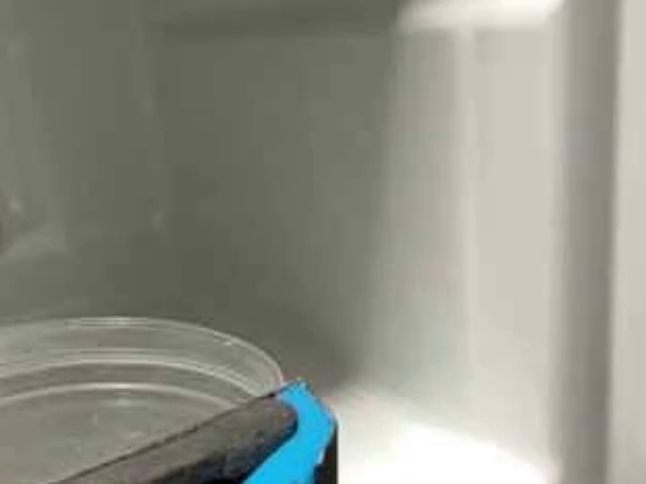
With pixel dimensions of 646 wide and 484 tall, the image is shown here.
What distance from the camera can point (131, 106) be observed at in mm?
450

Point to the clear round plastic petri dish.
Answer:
(82, 377)

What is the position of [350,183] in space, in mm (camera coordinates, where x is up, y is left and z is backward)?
(19, -9, -317)

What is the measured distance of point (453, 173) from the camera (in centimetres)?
26.3

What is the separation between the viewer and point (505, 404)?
0.860ft

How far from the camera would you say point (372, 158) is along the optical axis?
0.302 meters

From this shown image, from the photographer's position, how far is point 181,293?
1.537ft

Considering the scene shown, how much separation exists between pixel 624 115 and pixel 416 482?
11.8 cm

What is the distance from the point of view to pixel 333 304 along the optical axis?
34.4cm

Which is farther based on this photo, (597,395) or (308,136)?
(308,136)

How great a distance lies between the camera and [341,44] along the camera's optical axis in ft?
1.007

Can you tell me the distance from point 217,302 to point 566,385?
22.7 cm

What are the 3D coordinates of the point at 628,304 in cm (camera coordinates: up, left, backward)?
(-1.5, -7.4, -22.8)

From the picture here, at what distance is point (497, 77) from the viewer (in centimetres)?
24.1

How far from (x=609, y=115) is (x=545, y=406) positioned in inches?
3.11

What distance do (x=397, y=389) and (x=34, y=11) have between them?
0.246m

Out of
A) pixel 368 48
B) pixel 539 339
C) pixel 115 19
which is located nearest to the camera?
pixel 539 339
